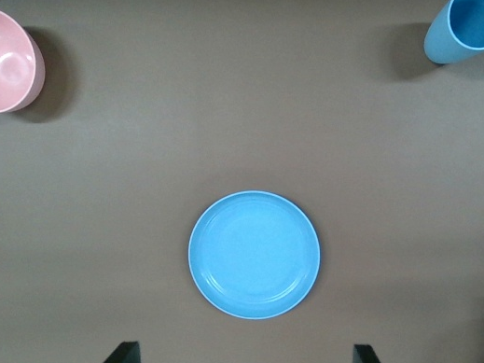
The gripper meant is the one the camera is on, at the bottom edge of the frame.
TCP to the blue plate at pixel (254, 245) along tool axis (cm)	40.1
